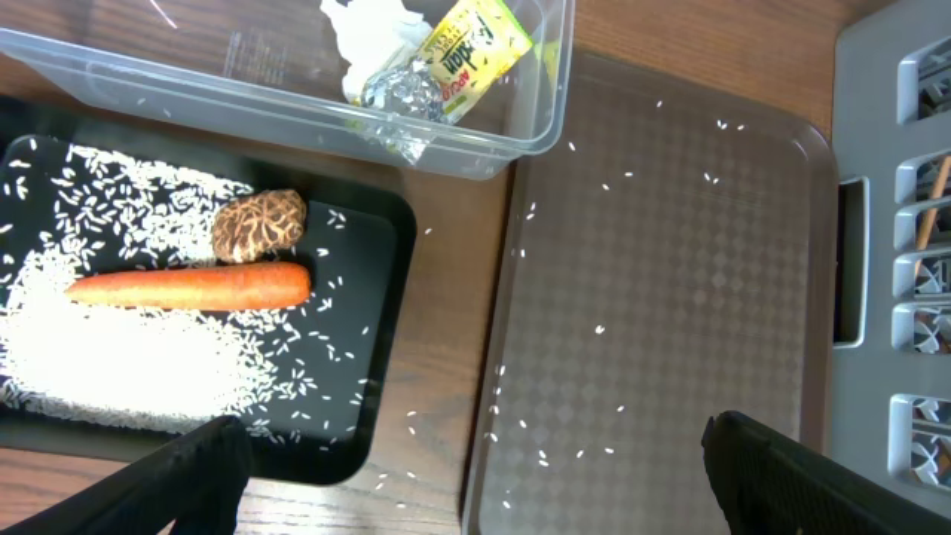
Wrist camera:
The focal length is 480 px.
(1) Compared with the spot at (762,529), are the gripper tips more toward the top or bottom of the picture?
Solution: top
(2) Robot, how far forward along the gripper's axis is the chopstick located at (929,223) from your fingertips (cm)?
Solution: 28
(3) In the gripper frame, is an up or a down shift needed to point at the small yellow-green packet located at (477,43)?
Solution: up
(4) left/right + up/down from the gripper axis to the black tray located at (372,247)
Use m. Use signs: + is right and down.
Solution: [-0.08, 0.06]
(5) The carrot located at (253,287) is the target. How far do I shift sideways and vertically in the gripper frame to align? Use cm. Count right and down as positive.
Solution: [-14, 7]
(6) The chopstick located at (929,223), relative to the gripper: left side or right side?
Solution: right
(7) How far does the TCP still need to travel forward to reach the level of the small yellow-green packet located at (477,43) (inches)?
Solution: 12
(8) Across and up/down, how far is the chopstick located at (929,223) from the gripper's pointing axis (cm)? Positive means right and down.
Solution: [35, 6]
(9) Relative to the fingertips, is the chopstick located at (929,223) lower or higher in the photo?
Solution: higher
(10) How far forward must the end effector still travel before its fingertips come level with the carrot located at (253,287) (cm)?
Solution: 19
